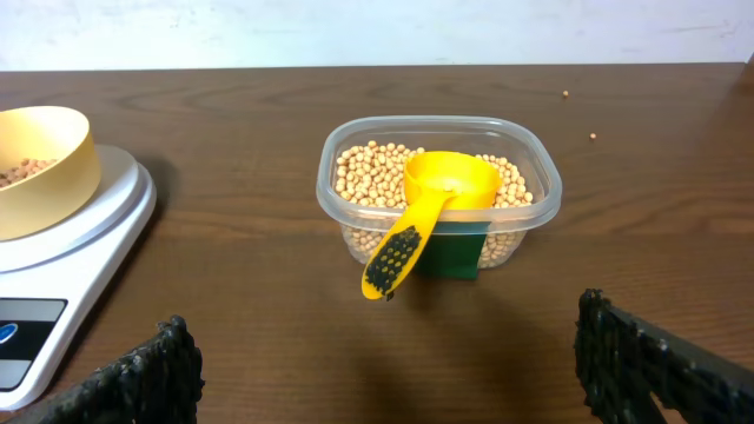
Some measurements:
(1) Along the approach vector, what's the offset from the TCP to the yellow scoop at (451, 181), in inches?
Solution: 7.4 in.
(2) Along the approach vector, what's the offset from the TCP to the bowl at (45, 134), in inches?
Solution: 9.2 in.
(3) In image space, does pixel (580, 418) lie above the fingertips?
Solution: No.
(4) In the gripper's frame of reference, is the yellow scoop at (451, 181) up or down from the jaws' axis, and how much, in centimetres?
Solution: Down by 2.4 cm.
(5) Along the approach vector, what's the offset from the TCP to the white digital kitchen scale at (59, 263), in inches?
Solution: 5.9 in.
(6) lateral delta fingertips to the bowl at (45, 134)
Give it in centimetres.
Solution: Left by 27.0 cm.
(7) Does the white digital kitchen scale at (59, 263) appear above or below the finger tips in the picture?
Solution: Above.
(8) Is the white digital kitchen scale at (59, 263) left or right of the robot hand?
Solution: Left.
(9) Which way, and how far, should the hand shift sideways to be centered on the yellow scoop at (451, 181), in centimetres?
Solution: Right by 5.5 cm.
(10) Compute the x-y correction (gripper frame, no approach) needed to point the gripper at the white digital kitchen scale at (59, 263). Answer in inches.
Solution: Left by 8.6 in, down by 2.8 in.
